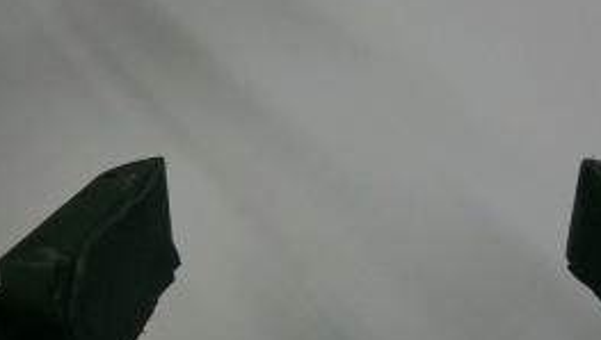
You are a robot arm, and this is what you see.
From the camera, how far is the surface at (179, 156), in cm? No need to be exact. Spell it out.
Twenty-one centimetres
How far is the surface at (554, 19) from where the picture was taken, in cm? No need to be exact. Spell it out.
Twenty-four centimetres
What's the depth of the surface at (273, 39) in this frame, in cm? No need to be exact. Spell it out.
Twenty-five centimetres
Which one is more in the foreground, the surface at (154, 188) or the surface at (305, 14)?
The surface at (154, 188)
